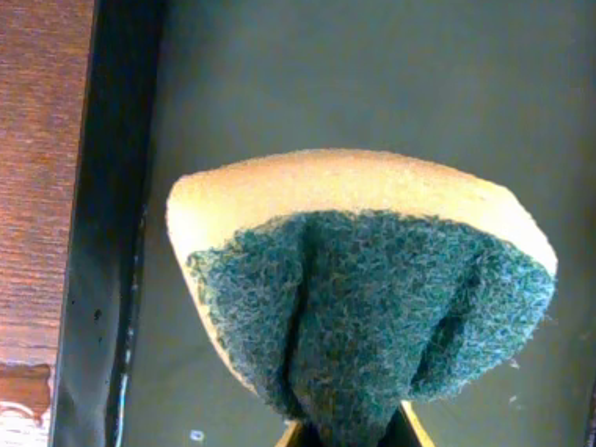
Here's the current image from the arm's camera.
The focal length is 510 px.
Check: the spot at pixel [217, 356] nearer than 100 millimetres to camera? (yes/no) no
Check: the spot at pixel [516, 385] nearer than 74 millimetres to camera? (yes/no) no
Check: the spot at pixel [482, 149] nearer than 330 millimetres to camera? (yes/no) yes
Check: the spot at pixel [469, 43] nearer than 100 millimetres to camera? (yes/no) no
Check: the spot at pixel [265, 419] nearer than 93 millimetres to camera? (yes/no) no
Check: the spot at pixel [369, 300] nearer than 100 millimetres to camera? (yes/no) yes
